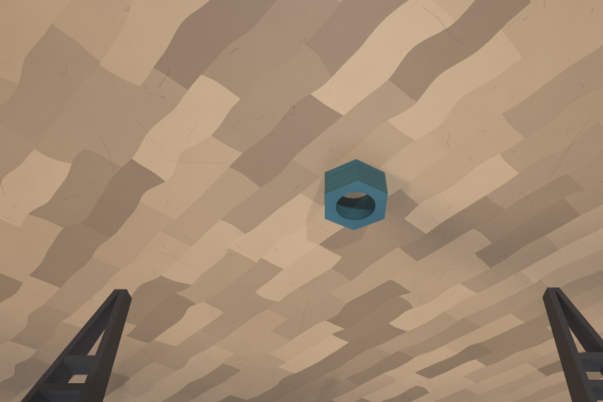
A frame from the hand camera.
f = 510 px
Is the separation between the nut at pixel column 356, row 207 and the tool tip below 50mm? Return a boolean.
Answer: False
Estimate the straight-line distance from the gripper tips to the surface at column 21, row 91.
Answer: ~140mm.
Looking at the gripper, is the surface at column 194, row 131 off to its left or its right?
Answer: Left.
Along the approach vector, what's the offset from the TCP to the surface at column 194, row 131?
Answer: ~83mm.
